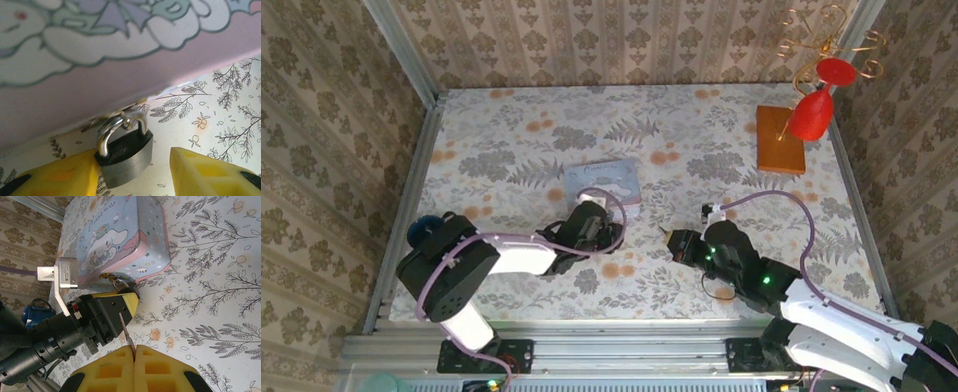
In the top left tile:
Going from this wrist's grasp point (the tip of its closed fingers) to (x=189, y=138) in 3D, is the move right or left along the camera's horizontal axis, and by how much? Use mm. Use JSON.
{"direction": "right", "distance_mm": 42}

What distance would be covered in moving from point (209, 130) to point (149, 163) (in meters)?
0.062

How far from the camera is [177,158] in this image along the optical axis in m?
0.079

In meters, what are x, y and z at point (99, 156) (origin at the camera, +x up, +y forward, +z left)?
(-0.030, 0.082, 0.017)

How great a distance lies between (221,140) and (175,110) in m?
0.048

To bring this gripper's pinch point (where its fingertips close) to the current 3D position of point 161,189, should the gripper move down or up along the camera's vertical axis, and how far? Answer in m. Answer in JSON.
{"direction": "down", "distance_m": 0.027}

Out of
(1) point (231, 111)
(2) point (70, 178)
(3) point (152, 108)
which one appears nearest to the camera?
(2) point (70, 178)

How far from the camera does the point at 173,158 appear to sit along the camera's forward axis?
87 millimetres

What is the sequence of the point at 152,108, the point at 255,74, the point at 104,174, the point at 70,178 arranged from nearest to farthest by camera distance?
the point at 70,178
the point at 104,174
the point at 152,108
the point at 255,74

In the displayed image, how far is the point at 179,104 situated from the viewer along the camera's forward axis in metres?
0.127

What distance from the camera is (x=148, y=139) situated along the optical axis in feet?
0.296

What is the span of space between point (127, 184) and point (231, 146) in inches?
3.67

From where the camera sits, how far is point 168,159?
0.370ft

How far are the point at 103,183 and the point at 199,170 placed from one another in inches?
2.27

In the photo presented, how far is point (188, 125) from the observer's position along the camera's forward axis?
124 mm

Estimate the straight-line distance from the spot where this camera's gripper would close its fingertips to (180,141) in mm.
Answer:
43

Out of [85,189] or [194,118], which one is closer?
[85,189]

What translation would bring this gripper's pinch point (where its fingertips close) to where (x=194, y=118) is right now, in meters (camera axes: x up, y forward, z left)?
(0.018, 0.034, -0.049)

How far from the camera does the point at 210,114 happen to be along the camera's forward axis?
134 mm

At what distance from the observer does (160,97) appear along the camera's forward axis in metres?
0.123

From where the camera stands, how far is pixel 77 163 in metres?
0.073

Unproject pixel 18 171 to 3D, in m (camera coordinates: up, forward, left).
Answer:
(-0.040, 0.085, 0.061)

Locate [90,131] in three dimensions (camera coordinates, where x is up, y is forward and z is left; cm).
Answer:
(-2.1, 10.1, 2.7)

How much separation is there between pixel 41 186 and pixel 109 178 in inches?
1.35

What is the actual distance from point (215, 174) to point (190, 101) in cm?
6.9

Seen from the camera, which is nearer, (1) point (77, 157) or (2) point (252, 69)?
(1) point (77, 157)

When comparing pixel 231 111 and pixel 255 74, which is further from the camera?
pixel 255 74
